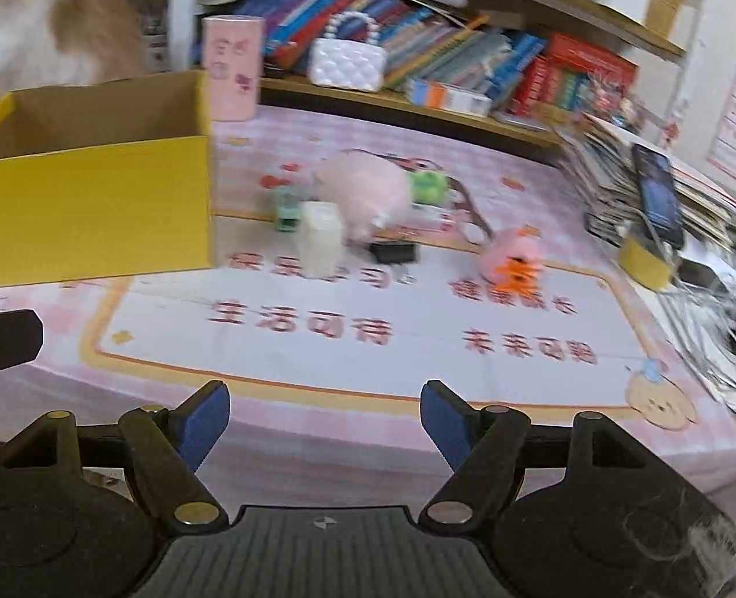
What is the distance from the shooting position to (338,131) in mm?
633

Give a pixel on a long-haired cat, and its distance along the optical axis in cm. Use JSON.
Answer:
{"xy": [38, 36], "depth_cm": 36.8}

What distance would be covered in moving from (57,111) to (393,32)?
1.894ft

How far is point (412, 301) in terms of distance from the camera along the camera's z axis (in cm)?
36.7

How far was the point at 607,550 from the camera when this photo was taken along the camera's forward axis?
0.046 m

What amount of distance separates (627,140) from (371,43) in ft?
1.529

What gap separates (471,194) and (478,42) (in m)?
0.365

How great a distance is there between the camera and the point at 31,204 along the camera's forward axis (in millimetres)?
237

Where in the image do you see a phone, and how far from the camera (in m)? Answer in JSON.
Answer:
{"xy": [658, 194], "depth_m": 0.488}

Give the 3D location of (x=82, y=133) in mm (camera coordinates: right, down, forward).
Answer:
(-325, -192, 390)

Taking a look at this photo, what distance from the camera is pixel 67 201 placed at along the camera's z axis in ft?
0.820

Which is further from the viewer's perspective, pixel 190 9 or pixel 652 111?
pixel 652 111

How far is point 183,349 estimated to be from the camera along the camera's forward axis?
0.913ft

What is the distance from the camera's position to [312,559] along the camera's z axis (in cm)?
4.8

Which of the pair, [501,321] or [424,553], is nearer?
[424,553]

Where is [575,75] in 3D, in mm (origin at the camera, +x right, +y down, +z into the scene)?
(460, -471, 759)

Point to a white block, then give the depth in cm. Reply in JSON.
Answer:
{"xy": [319, 240], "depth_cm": 33.7}

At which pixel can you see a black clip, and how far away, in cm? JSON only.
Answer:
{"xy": [394, 252], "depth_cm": 39.5}

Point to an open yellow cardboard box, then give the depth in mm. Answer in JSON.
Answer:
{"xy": [72, 209], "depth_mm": 255}

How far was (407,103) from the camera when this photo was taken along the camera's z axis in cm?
70.1

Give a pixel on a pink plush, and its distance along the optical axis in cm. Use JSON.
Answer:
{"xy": [367, 188], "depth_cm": 37.4}

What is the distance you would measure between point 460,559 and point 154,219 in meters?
0.312

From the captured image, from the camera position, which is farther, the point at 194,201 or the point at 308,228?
the point at 308,228
